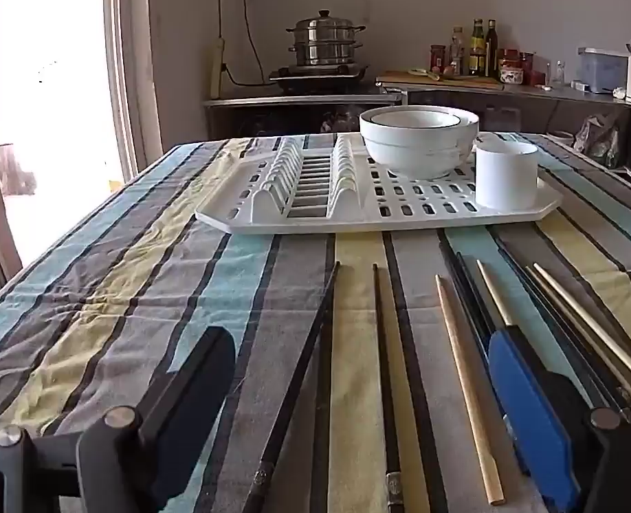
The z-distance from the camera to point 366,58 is 67.2 in.
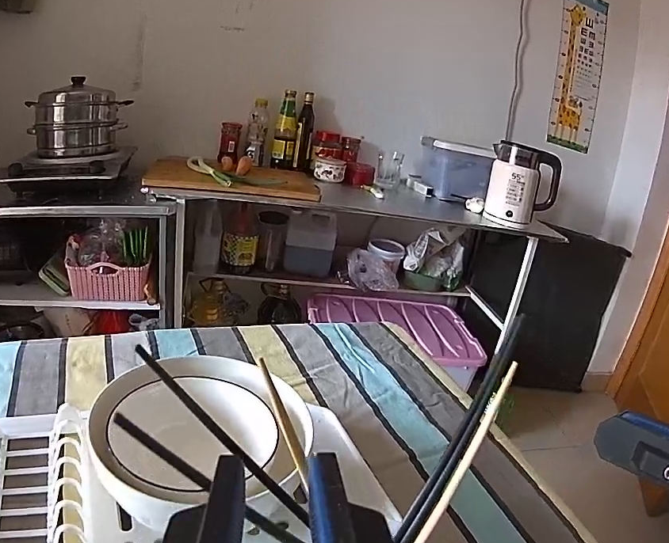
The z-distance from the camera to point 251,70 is 57.7 in.
